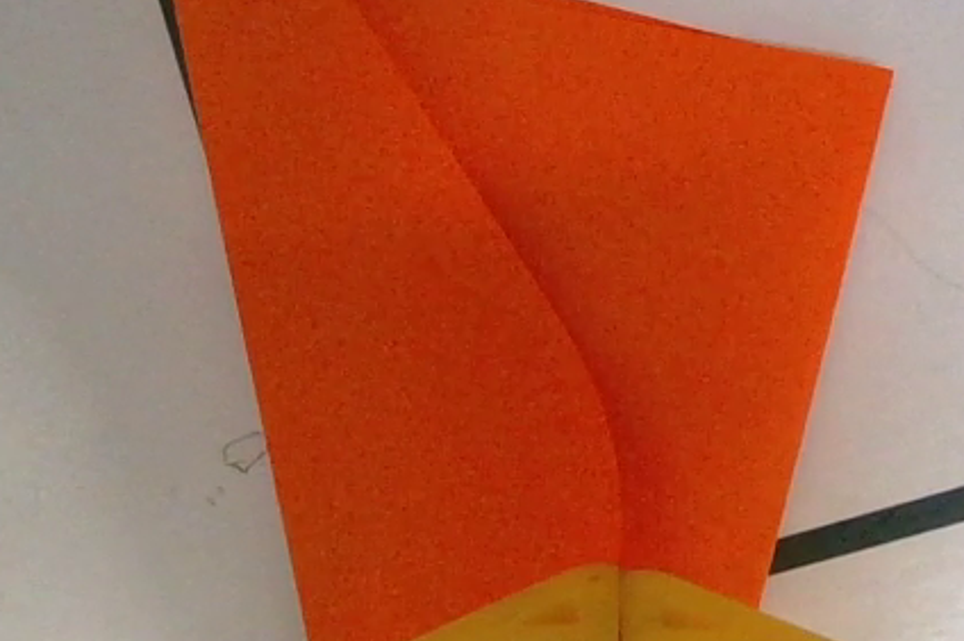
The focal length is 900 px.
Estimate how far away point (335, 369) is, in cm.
10.6
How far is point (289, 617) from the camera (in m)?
0.11
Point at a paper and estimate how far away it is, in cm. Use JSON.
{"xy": [539, 228], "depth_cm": 10.5}
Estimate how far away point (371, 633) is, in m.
0.11
